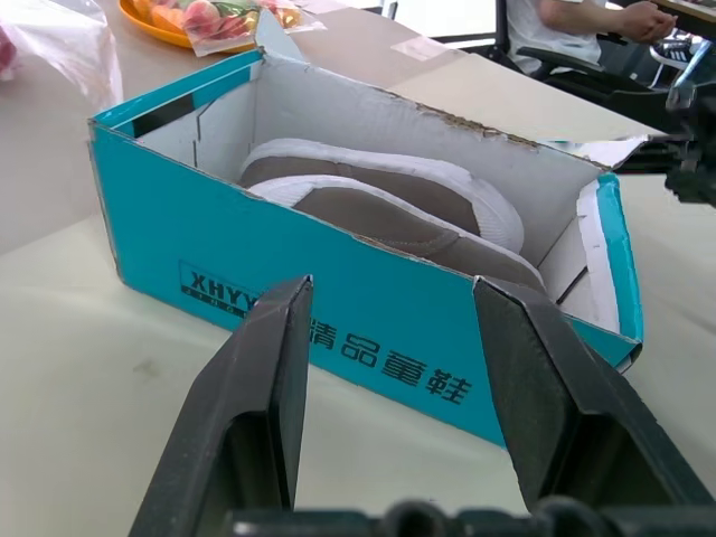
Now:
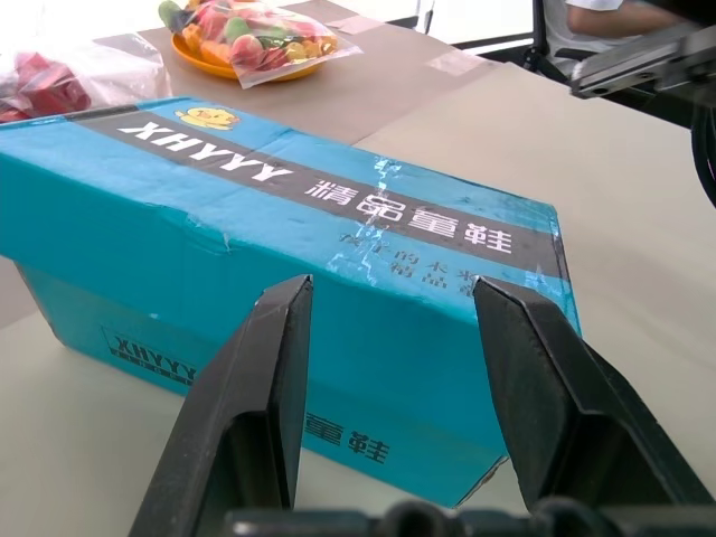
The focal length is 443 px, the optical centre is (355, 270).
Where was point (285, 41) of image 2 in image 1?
[244, 10]
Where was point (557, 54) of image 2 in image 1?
[518, 52]
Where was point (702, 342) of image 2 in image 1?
[666, 323]
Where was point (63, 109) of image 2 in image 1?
out of view
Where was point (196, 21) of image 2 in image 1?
out of view
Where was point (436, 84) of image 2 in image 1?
[402, 67]
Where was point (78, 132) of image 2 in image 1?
out of view
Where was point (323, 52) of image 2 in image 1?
[285, 24]
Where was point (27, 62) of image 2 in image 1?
out of view
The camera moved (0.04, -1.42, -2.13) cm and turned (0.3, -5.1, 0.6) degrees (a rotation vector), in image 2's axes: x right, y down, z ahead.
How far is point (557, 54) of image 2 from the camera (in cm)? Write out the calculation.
Same point in image 1: (518, 52)
Lens distortion: small
With the camera's turn undone = (518, 52) rotated by (-0.3, 5.1, -0.6) degrees = (562, 45)
Shift in y = 45 - 54 = -9 px, too small to triangulate
Depth by eye ≈ 113.4 cm
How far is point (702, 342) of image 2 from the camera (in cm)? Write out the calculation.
Same point in image 1: (666, 323)
Lens distortion: too large to triangulate
Depth by eye ≈ 29.5 cm
